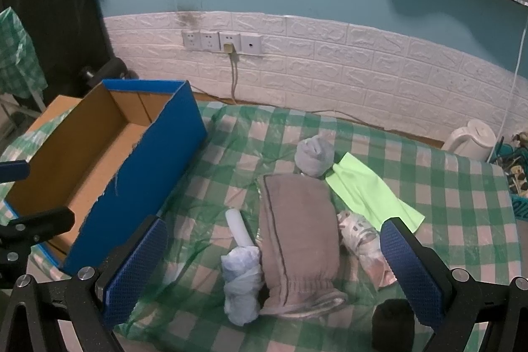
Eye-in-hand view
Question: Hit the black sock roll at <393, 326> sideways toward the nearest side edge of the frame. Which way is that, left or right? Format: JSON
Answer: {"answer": "right"}

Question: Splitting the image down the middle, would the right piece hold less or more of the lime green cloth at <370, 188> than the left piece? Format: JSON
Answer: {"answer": "more"}

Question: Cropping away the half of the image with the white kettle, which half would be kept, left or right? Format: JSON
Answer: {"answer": "left"}

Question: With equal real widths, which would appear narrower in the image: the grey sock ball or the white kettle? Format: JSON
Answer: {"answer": "the white kettle"}

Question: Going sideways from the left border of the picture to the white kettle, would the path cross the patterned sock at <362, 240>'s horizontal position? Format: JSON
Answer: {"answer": "yes"}

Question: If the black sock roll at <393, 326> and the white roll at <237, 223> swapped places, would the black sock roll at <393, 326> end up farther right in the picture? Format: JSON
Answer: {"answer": "no"}

